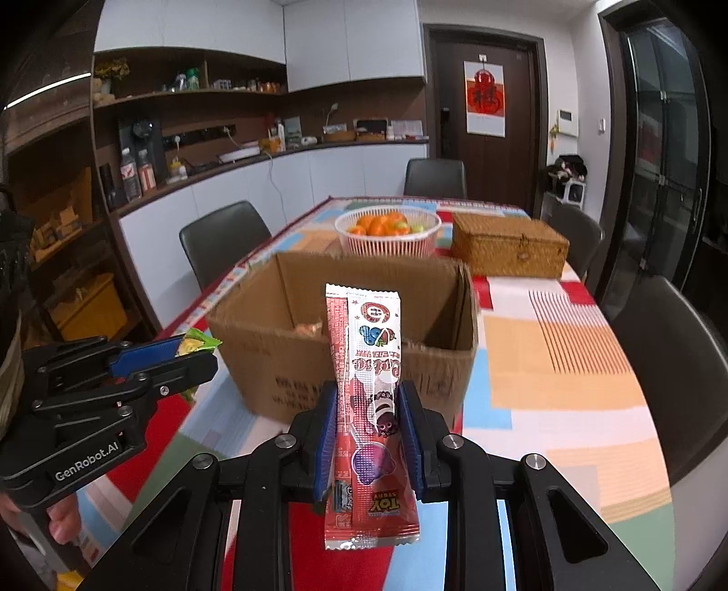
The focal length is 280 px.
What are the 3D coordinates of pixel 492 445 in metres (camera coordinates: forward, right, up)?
(0.260, 0.136, -0.144)

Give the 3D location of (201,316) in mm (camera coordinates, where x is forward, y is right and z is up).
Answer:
(493, -335, -6)

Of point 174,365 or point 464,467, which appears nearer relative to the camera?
point 464,467

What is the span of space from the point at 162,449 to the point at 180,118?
5.756 feet

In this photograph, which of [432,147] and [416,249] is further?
[432,147]

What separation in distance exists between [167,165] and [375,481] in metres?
1.688

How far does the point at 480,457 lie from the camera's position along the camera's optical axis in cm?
6.9

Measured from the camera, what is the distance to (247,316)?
0.290 meters

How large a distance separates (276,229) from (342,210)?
2.561 ft

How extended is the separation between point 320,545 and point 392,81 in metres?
2.353

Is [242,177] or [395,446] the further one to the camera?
[242,177]

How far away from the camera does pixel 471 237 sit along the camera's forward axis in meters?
0.508

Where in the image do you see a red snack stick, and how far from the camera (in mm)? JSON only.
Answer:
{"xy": [369, 409], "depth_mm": 112}

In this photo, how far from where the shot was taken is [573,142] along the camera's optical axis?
146.6cm

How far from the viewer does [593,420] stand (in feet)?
0.828

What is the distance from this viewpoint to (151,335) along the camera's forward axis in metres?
0.999

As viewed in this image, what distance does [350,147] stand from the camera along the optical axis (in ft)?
5.816

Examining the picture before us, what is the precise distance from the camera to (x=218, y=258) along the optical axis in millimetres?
863
